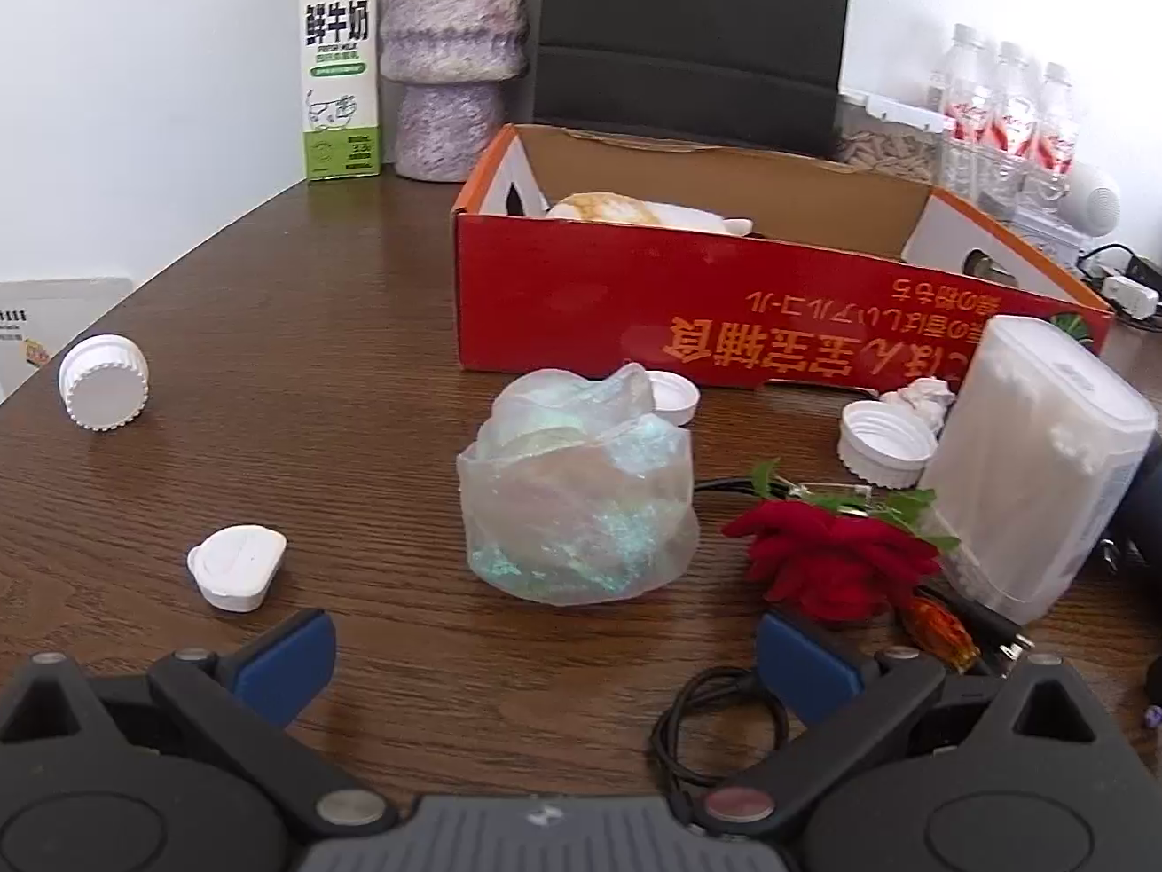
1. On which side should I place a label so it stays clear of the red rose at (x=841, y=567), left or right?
Left.
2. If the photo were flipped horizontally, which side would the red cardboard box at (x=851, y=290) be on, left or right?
Left.
